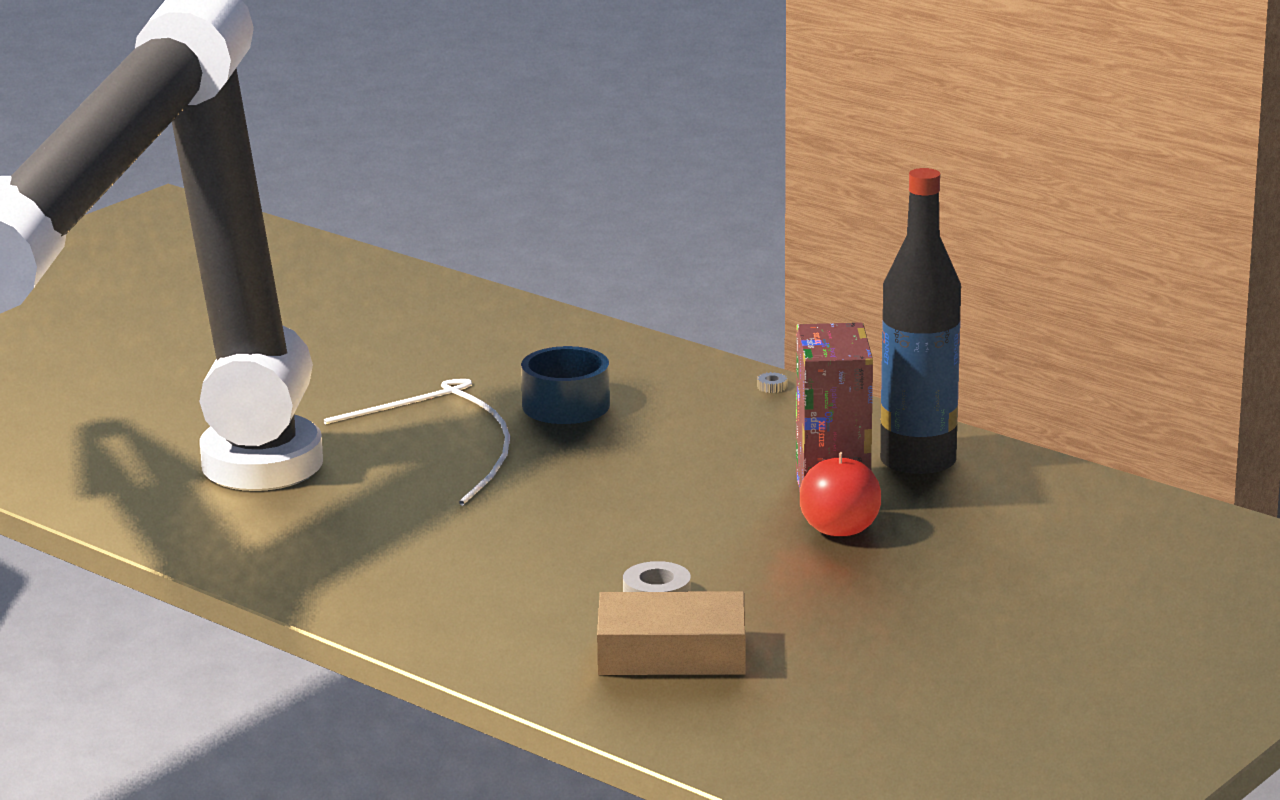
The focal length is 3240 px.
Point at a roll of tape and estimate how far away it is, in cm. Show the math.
Location: (565, 385)
Endpoints: (522, 385), (609, 385)
Apparent span = 609 - 522 = 87 px
Real span: about 8.9 cm
Depth = focal length * real span / apparent span = 3240 * 8.9 / 87 = 331.4 cm
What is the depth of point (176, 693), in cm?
467.6
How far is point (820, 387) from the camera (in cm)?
306.3
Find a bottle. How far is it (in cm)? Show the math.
Location: (920, 341)
Endpoints: (917, 473), (925, 168)
Apparent span = sqrt((925 - 917)^2 + (473 - 168)^2) = 305 px
Real span: about 30.8 cm
Depth = focal length * real span / apparent span = 3240 * 30.8 / 305 = 327.2 cm
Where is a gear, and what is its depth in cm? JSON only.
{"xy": [772, 382], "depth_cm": 337.8}
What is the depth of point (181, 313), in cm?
360.2
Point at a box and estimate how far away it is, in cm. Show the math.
Location: (671, 633)
Endpoints: (597, 633), (744, 633)
Apparent span = 744 - 597 = 147 px
Real span: about 12.8 cm
Depth = focal length * real span / apparent span = 3240 * 12.8 / 147 = 282.1 cm
